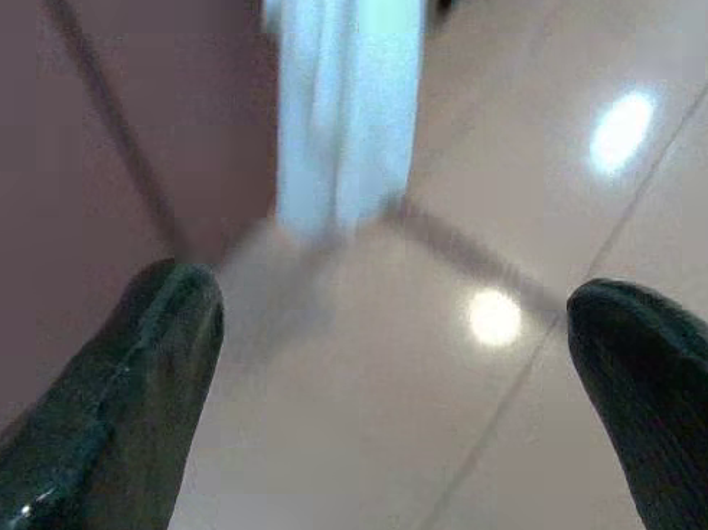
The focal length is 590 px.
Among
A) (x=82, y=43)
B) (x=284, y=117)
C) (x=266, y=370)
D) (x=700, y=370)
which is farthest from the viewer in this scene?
(x=266, y=370)

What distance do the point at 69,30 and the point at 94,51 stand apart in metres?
0.027

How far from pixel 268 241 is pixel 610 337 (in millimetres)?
808

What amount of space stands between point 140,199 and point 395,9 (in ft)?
1.007

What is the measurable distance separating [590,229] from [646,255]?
89 millimetres

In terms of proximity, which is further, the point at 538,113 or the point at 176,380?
the point at 538,113

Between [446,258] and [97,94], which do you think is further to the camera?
[446,258]

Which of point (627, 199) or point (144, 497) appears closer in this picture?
point (144, 497)

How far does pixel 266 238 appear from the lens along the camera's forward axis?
0.881m

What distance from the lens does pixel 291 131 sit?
625mm

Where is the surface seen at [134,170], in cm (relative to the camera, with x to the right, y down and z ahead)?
(-20.9, -8.9, 55.8)

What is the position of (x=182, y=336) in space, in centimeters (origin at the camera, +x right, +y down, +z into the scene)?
(-2.4, 1.0, 8.2)

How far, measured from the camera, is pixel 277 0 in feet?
1.593

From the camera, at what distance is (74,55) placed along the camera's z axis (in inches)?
16.88

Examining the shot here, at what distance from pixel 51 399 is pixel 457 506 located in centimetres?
72.0

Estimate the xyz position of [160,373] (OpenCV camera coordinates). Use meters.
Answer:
(-0.025, 0.014, 0.073)

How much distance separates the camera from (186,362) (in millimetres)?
85

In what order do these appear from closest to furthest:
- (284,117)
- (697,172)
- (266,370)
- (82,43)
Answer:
1. (82,43)
2. (284,117)
3. (266,370)
4. (697,172)

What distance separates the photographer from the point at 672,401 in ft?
0.235

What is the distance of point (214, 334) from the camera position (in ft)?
0.323

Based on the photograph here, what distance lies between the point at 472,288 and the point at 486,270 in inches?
1.45

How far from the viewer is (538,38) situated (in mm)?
1017

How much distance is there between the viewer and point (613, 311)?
9.0 centimetres
